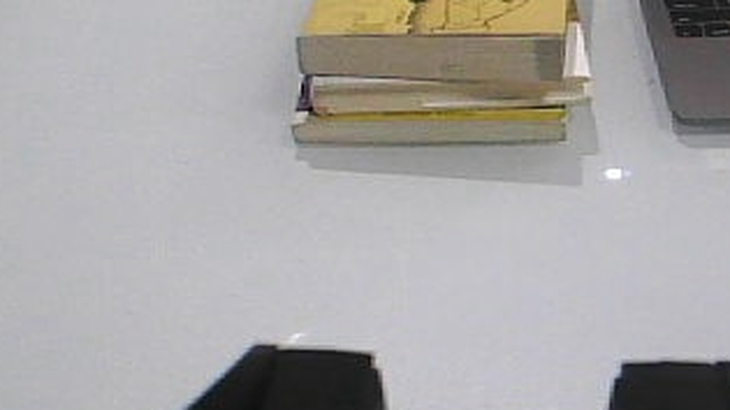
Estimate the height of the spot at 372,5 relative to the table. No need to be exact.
About 6 cm.
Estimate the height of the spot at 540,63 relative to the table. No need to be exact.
About 5 cm.
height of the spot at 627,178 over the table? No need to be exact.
About 0 cm.
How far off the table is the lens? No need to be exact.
About 36 cm.
